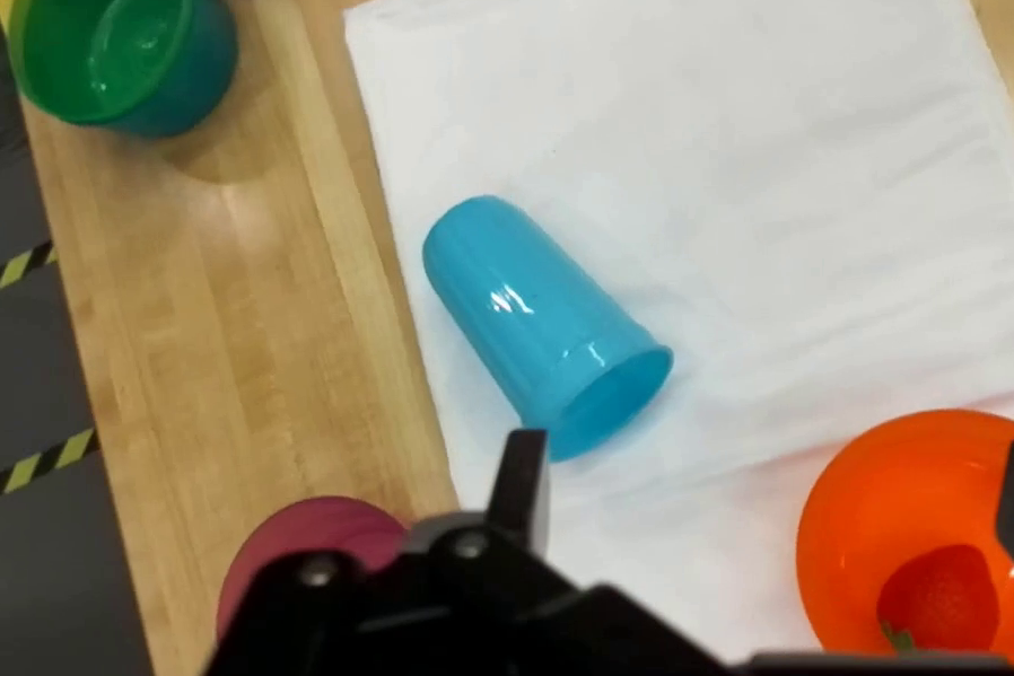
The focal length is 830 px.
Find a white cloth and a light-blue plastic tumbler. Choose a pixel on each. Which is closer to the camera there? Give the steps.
White cloth: pixel (763, 138), depth ≈ 40.8 cm
Light-blue plastic tumbler: pixel (538, 319), depth ≈ 35.7 cm
Compare the depths: 35.7 < 40.8
Closer: light-blue plastic tumbler
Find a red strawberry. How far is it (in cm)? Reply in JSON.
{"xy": [938, 602], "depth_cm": 33.9}
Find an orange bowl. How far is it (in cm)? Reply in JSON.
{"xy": [905, 494], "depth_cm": 34.5}
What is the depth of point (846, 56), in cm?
40.3
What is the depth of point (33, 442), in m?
1.847
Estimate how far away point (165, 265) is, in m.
0.505
